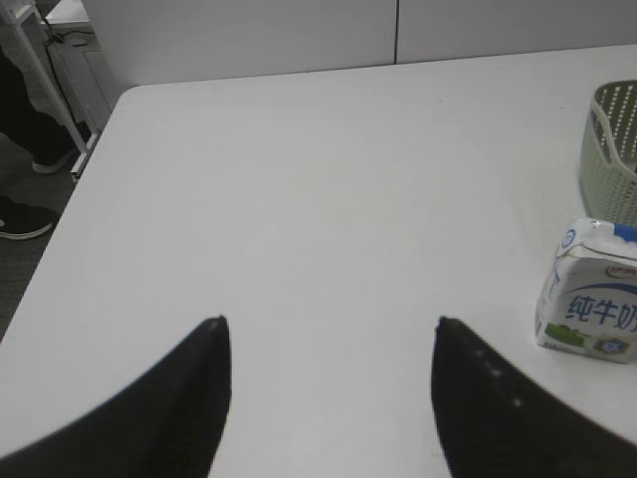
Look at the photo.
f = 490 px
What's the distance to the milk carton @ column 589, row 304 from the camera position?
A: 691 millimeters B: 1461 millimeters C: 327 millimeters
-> C: 327 millimeters
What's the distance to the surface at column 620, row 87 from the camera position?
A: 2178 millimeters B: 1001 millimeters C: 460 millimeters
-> C: 460 millimeters
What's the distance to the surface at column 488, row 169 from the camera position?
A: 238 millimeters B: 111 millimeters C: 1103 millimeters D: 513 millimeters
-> D: 513 millimeters
